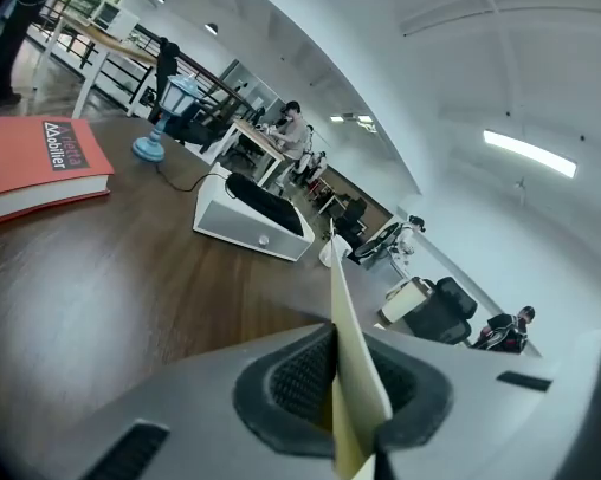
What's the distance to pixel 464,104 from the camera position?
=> 62.7 inches.
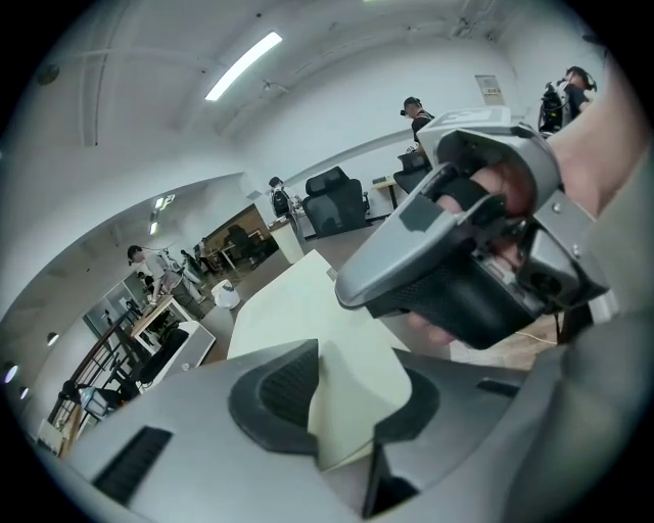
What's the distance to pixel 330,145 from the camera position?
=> 89.3 inches.
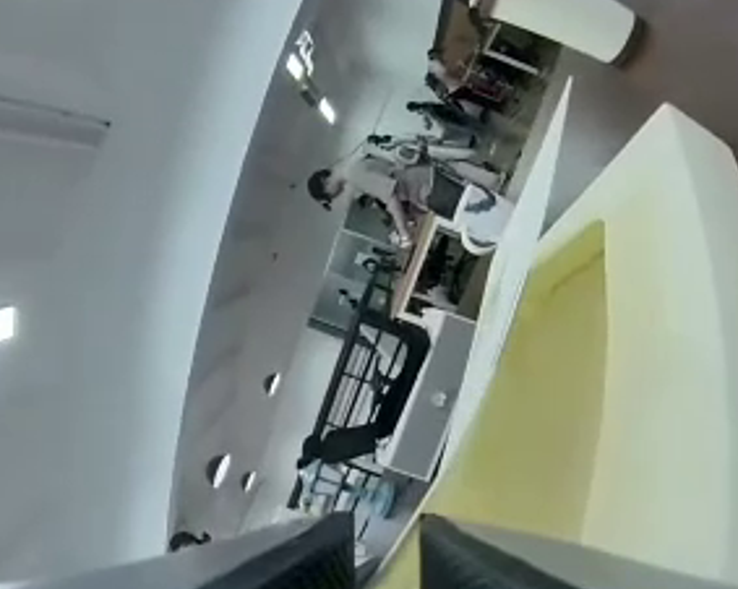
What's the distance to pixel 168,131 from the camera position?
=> 106.3 inches.
